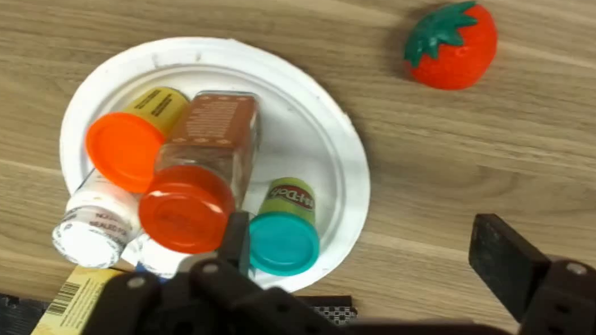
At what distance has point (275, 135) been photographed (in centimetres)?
28.2

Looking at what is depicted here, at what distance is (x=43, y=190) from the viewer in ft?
1.072

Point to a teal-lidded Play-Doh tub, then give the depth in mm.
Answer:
(284,241), 263 mm

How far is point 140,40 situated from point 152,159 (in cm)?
8.2

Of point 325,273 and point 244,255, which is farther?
point 325,273

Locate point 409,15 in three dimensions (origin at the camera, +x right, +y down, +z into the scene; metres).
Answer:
(0.063, -0.086, 0.237)

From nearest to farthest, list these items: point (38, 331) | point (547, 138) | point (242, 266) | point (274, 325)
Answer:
1. point (274, 325)
2. point (242, 266)
3. point (547, 138)
4. point (38, 331)

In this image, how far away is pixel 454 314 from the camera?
37.0cm

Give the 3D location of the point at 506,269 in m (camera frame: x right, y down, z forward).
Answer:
(0.068, 0.033, 0.137)

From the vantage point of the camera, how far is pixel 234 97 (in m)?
0.255

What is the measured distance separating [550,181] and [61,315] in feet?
1.234

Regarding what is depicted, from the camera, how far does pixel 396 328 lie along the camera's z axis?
95 millimetres

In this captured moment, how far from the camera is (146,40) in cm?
25.4

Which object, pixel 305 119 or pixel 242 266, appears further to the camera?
pixel 305 119

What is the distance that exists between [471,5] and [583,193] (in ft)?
0.554

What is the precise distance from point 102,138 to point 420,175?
0.672 feet

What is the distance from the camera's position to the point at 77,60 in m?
0.264

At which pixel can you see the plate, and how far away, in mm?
(309, 140), 282 mm

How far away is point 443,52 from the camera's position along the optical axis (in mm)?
207

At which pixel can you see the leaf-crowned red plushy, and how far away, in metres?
(454,48), 0.204 metres
